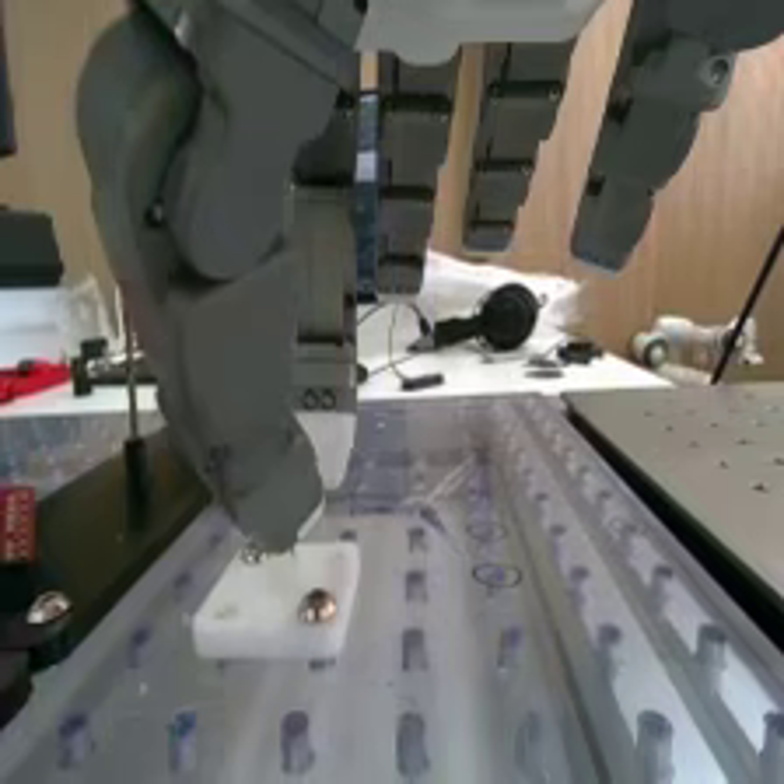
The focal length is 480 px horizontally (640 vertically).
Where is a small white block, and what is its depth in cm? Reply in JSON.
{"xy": [250, 610], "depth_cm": 12.5}
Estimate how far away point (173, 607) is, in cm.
14.1
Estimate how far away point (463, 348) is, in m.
0.995
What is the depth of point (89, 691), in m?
0.113
